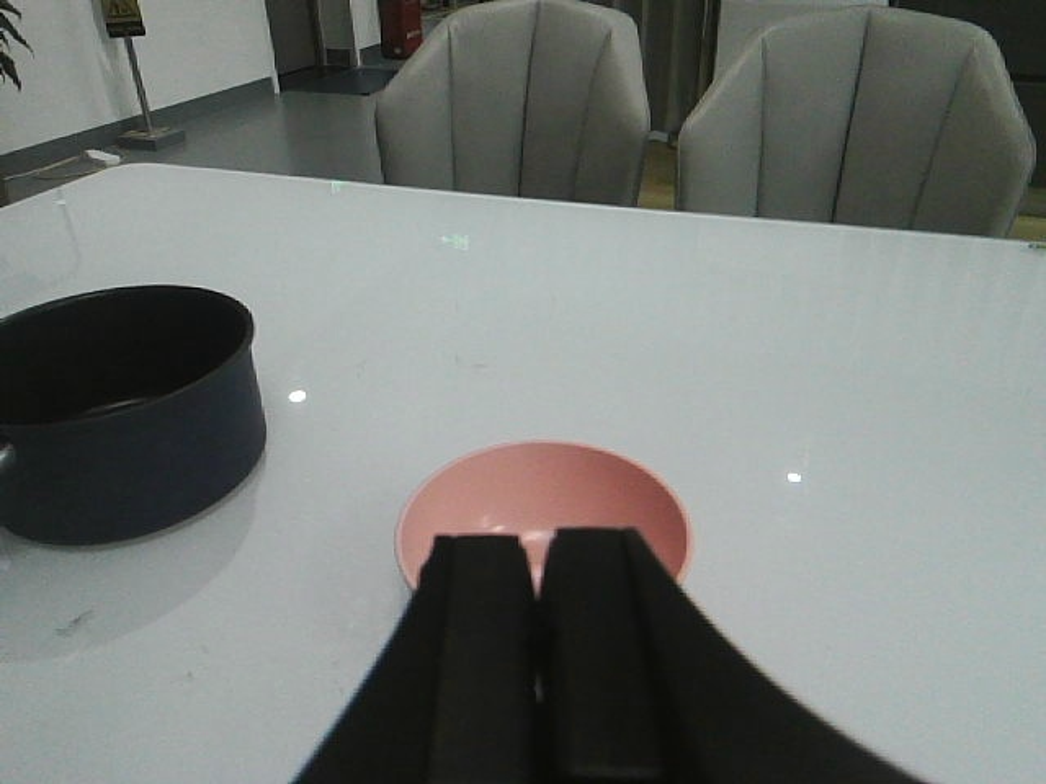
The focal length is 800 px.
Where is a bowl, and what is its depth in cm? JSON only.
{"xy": [528, 489], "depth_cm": 42.2}
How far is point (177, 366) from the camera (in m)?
0.559
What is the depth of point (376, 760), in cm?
7.0
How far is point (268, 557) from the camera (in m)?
0.434
